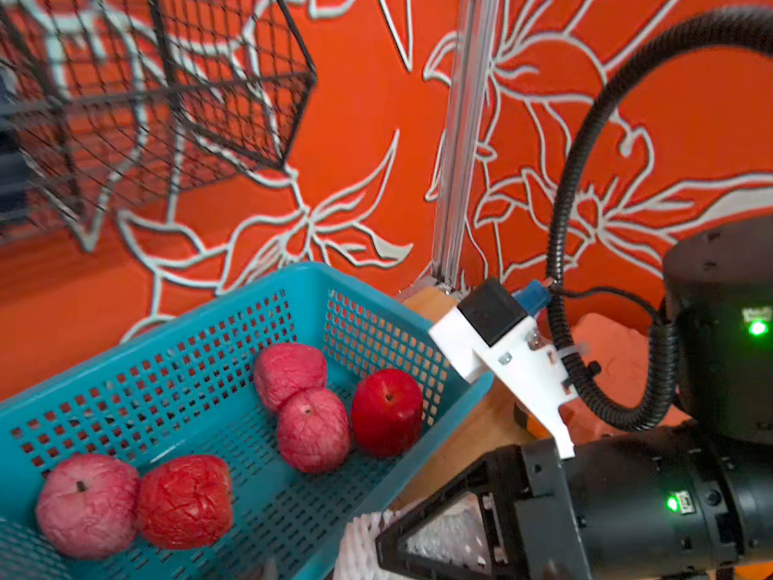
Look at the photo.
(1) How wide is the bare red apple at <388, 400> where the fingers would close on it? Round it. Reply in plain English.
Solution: I'd estimate 3 inches.
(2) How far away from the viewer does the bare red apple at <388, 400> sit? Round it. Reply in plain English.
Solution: Its depth is about 16 inches.
